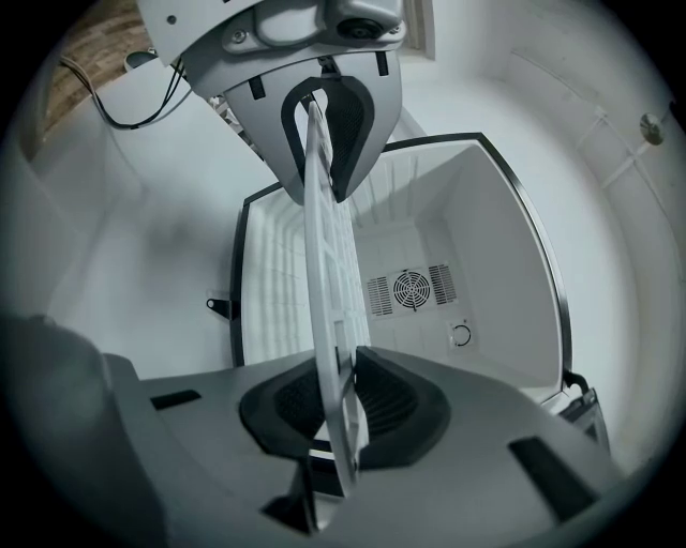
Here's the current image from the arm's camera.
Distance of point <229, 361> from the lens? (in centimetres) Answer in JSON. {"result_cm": 21.4}
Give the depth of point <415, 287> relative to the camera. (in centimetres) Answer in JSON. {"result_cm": 35.3}
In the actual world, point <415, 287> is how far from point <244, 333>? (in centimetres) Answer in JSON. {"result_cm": 34.5}
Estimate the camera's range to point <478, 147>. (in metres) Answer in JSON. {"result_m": 0.178}
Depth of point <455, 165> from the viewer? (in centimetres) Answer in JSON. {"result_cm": 22.4}
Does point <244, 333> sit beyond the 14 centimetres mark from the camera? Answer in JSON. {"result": true}
